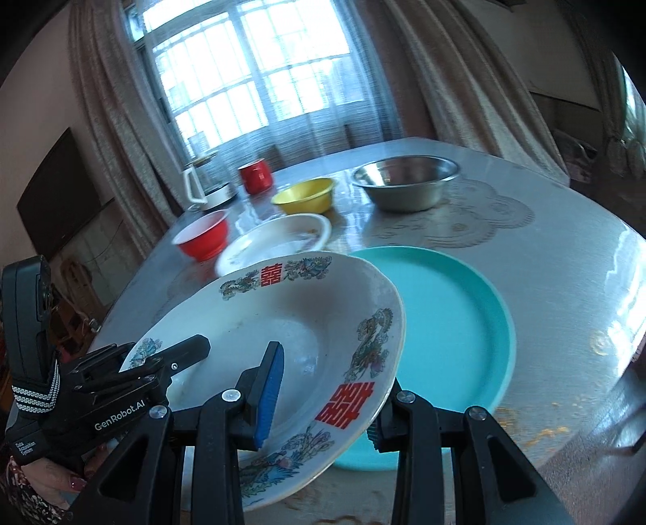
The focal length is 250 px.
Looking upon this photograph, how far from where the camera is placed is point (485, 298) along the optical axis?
0.170 m

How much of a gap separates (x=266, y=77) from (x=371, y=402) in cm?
140.4

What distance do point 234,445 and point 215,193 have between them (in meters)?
0.715

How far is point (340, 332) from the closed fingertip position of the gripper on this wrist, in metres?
0.017

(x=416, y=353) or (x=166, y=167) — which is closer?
(x=416, y=353)

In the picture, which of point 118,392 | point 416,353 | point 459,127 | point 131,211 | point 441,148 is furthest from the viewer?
point 131,211

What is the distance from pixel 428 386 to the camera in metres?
0.141

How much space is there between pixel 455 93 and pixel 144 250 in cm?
170.9

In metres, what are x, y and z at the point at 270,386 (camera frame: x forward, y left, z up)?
(0.088, 0.018, -0.040)

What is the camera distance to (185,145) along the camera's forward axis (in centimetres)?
101.0

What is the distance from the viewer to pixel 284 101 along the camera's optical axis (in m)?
1.011

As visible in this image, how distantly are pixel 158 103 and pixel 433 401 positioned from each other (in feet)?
4.728

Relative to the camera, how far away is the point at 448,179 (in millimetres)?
262

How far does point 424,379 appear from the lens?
14.6 centimetres

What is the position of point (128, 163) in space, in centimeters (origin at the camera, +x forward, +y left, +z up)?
(81.4, 88.3, 55.6)

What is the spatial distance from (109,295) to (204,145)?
1230mm

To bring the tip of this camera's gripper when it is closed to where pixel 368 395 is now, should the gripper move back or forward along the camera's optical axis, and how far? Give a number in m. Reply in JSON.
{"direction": "back", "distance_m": 0.047}

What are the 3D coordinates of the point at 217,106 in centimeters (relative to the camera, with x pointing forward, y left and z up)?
(108.2, 57.9, 101.5)

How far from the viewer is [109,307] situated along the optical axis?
4.318 ft

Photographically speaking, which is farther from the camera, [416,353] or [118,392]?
[416,353]

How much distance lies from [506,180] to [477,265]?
293mm

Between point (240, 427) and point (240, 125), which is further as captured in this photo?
point (240, 125)

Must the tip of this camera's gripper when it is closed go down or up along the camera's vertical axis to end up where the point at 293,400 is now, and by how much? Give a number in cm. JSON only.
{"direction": "down", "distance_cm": 2.8}

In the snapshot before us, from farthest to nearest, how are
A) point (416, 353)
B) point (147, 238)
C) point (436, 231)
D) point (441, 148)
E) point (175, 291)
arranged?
point (147, 238), point (441, 148), point (175, 291), point (436, 231), point (416, 353)

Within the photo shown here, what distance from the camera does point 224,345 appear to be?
0.179m

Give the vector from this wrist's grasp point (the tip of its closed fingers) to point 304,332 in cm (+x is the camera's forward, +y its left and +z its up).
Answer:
(3.3, 1.0, 0.3)

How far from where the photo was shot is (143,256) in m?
1.182
